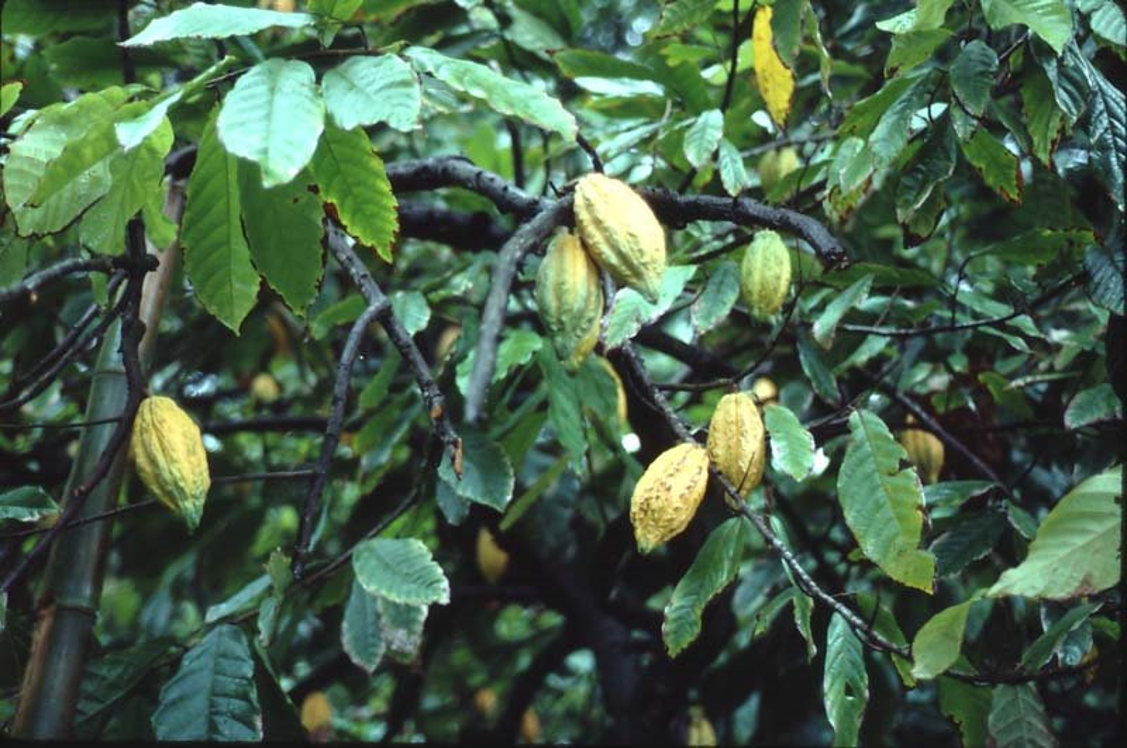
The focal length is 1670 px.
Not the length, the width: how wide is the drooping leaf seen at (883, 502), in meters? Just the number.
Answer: 0.09
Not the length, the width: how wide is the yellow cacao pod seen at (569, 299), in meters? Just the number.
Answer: 0.07
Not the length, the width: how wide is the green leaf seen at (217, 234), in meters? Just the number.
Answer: 0.07
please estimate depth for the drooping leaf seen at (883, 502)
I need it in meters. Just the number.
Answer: 1.93
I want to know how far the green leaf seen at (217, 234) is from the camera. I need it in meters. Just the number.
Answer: 1.90
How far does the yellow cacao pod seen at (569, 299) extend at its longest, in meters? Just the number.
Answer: 0.15
